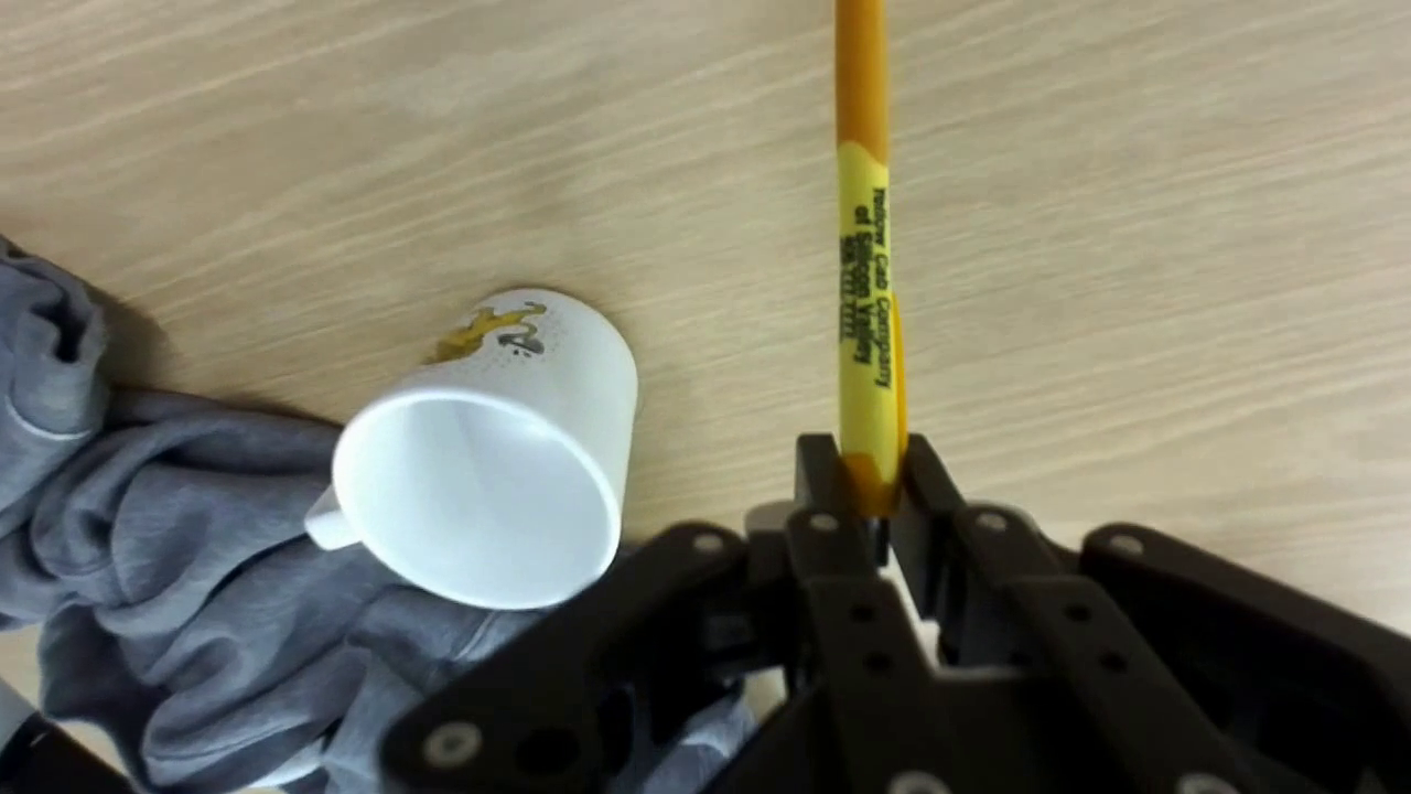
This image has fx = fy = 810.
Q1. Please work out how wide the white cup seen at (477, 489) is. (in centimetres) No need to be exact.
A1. About 8cm

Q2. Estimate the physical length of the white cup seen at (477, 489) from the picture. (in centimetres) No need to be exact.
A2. About 11cm

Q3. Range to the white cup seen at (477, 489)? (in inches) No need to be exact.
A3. About 12in

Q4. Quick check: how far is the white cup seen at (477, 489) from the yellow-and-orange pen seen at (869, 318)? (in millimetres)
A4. About 204mm

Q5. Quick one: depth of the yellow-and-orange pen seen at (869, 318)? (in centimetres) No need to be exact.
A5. About 15cm

